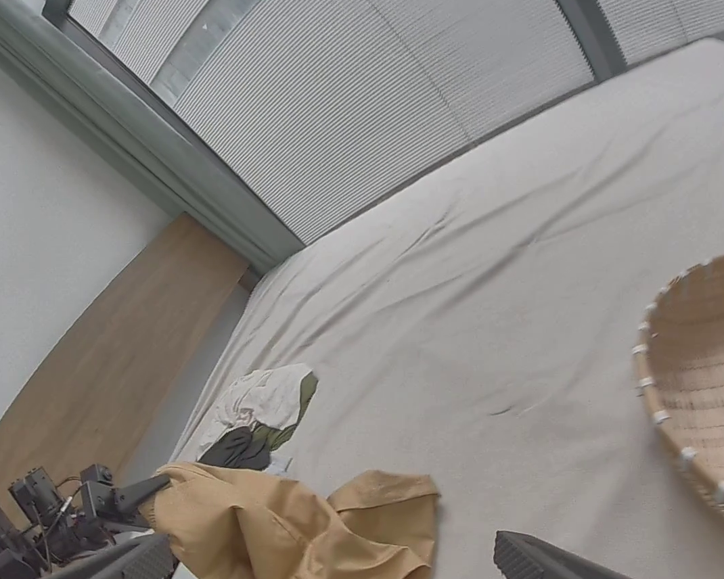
**Question:** Looking at this photo, what's the depth of point (x=425, y=216) in cm?
**Answer:** 94.5 cm

**Question:** Which object, point (x=625, y=366) or point (x=250, y=76), has more distance to the camera?
**Answer:** point (x=250, y=76)

**Question:** Depth check: is point (x=522, y=310) in front of point (x=339, y=240) from the camera's point of view?
**Answer:** yes

**Question:** How far is point (x=595, y=281) from where the picture was taken in cm?
**Answer:** 43.8 cm

**Question:** What's the depth of point (x=86, y=74) in this frame in cm?
**Answer:** 105.6 cm

